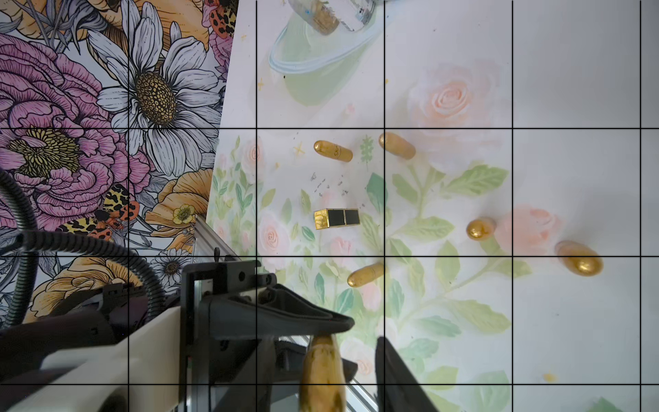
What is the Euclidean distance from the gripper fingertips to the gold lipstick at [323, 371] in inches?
0.5
